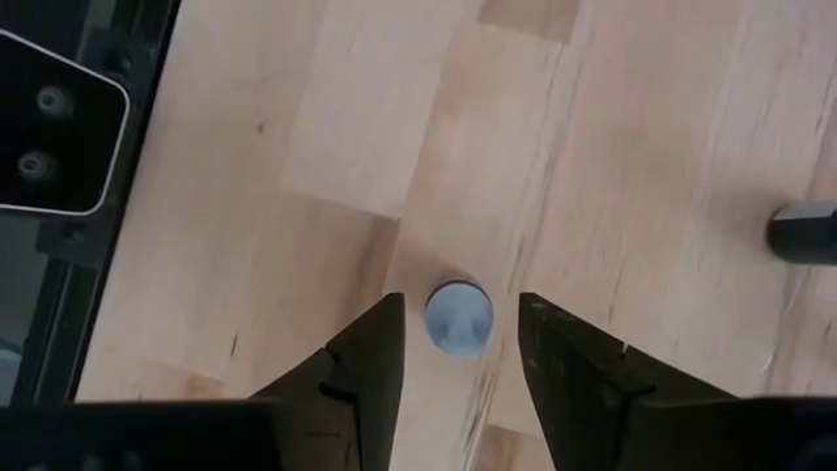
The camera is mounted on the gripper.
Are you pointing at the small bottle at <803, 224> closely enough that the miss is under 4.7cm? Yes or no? no
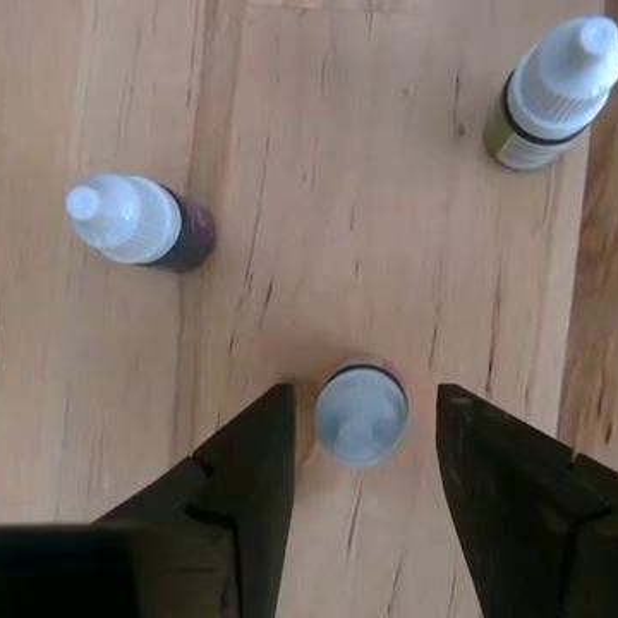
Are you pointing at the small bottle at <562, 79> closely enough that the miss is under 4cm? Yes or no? no
